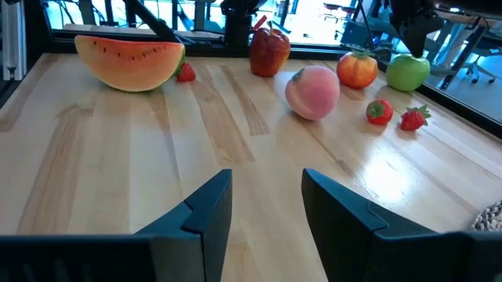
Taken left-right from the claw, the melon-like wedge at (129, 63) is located 18 cm to the left.
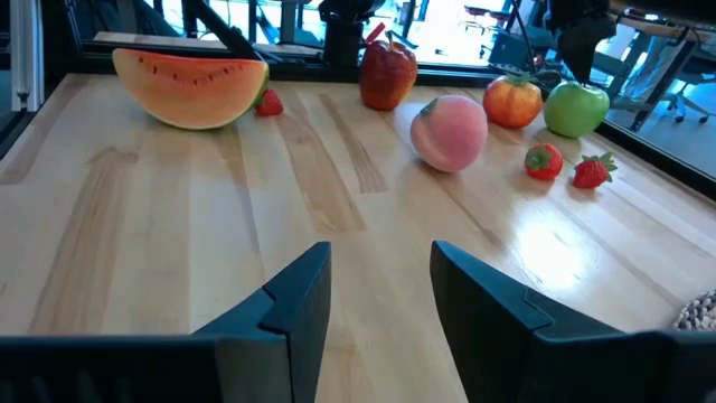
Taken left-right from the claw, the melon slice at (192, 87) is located 17 cm to the left.
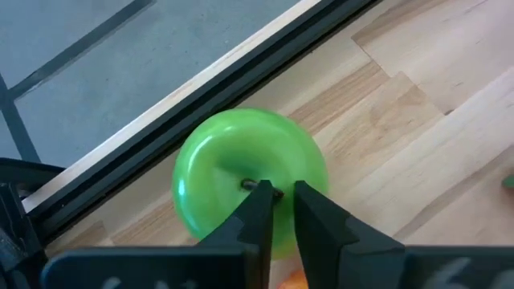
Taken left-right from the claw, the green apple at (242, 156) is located 2 cm to the left.
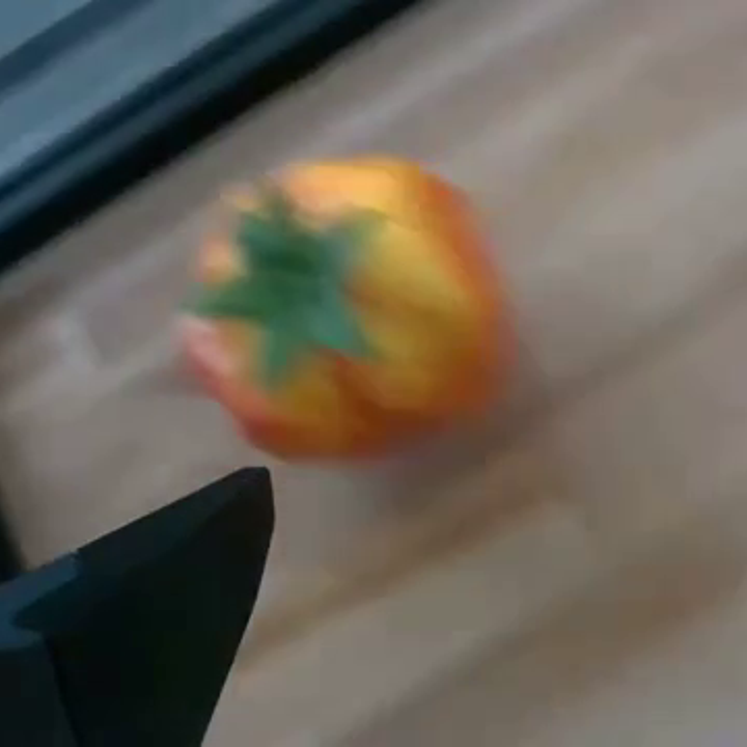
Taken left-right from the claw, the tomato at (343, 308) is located 3 cm to the left.
